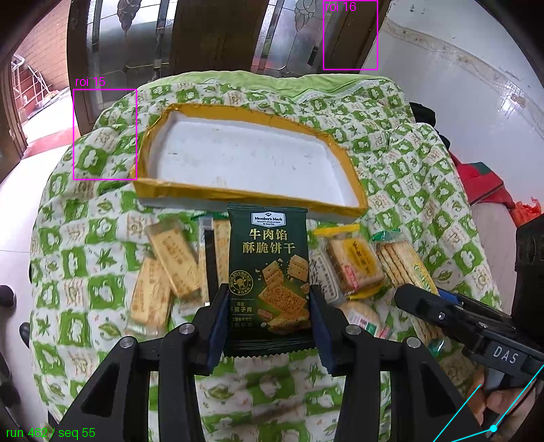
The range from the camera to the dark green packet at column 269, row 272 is 0.113 m.
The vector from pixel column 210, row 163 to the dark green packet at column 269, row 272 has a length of 0.216 m.
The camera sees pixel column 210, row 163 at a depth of 0.272 m.
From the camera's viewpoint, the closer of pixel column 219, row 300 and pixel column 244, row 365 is pixel column 219, row 300.
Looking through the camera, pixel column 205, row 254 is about 0.185 m away.
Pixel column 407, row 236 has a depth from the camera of 0.286 m.
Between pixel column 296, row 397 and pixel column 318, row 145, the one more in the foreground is pixel column 296, row 397.
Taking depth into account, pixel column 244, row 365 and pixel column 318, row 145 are 0.379 m apart.
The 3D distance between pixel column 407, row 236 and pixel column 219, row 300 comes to 0.314 m.
